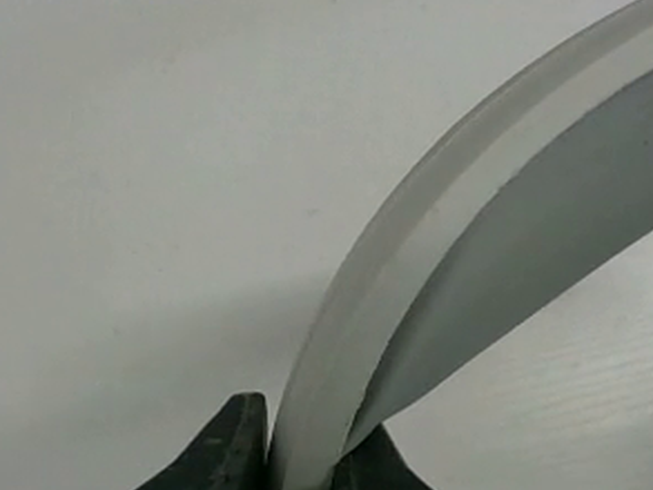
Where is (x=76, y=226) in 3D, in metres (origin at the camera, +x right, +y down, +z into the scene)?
(-0.126, -0.009, 0.442)

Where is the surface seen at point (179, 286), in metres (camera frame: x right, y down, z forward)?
(-0.072, 0.021, 0.428)

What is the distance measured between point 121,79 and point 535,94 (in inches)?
14.64

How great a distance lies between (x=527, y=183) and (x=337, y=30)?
0.332m

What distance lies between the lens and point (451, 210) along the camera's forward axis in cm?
10.9

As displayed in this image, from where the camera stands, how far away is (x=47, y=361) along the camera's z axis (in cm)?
43.2

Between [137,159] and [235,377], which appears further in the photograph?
[137,159]

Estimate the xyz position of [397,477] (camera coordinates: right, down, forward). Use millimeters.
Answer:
(9, 28, 102)

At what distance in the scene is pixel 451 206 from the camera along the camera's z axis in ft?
0.358

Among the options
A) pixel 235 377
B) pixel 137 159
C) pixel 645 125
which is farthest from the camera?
pixel 137 159

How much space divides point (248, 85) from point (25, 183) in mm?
125

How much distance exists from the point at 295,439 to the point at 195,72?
1.177 feet

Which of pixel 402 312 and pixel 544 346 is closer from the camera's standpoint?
pixel 402 312

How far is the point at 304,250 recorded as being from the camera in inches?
16.57

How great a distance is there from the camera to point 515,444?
0.388 metres

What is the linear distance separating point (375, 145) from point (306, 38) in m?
0.066

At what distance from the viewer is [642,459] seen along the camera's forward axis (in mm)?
378

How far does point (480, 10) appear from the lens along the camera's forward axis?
0.430 meters

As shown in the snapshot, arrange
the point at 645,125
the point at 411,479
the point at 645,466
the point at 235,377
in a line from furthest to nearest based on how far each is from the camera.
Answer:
the point at 235,377
the point at 645,466
the point at 645,125
the point at 411,479

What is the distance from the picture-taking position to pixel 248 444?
0.383 ft

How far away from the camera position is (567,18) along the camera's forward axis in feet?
1.385

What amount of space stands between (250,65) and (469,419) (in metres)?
0.204
